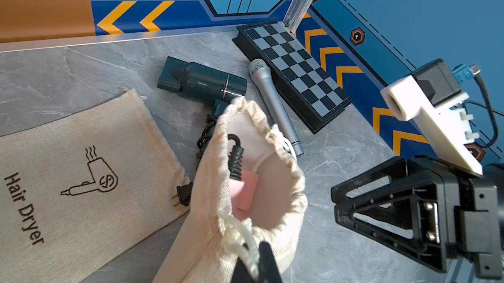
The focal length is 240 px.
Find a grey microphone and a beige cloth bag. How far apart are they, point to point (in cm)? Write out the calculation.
Grey microphone: at (260, 72), depth: about 53.3 cm
Beige cloth bag: at (47, 203), depth: about 29.3 cm
Offset in the image plane: about 33.2 cm
Depth offset = 53.3 - 29.3 = 24.0 cm
Distance = sqrt(offset in the image plane^2 + depth offset^2) = sqrt(33.2^2 + 24.0^2) = 41.0 cm
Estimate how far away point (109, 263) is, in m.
0.29
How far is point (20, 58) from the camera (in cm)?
38.3
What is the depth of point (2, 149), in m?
0.30
